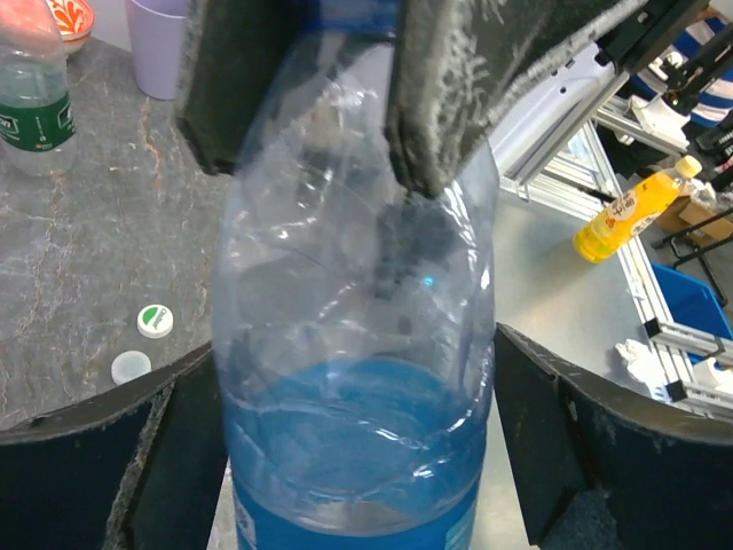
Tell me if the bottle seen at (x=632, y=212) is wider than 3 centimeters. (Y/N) Y
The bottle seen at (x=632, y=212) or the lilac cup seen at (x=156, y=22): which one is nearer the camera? The lilac cup
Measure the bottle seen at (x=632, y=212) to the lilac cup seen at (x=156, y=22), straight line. Approximately 28.5 inches
